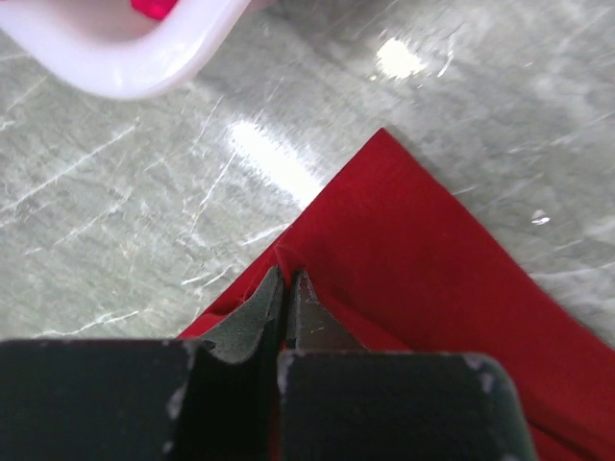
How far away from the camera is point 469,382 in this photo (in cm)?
3.2

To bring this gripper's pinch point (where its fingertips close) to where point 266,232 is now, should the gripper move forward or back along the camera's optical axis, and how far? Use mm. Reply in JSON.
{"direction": "forward", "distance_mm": 71}

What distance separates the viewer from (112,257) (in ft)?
0.850

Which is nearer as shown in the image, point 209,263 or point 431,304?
point 431,304

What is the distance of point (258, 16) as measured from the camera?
183 millimetres

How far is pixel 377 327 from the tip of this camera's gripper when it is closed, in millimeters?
83

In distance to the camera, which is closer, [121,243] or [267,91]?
[267,91]

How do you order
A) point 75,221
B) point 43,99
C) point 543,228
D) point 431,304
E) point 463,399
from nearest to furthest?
point 463,399 < point 543,228 < point 431,304 < point 43,99 < point 75,221

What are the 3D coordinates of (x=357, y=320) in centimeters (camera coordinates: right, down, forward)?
(2.9, 4.9, 20.9)

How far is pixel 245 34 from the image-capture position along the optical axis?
0.614ft

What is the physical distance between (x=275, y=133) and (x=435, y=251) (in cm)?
10.4

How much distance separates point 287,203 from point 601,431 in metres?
0.200

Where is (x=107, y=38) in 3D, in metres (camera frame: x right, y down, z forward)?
(-0.052, -0.051, 0.097)

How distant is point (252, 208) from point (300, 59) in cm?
8.4

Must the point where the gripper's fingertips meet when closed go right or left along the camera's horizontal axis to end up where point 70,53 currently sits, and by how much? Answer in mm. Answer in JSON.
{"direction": "left", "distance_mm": 56}

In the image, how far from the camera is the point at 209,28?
85mm

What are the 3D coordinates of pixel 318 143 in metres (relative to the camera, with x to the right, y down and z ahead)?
(0.006, -0.046, 0.195)

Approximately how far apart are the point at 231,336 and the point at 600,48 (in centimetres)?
18.2

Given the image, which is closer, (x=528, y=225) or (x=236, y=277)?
(x=528, y=225)

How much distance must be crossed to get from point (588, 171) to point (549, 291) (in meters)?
0.061

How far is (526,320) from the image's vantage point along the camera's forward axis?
19.0 cm

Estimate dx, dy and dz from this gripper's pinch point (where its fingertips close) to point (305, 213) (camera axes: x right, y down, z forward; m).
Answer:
(0.005, -0.028, 0.059)

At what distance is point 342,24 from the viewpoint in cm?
17.4

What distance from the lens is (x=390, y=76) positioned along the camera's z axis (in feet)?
0.577

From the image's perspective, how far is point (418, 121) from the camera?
179mm

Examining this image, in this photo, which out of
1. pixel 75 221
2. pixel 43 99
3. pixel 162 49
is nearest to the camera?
pixel 162 49

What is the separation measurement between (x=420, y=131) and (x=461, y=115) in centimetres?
1.9
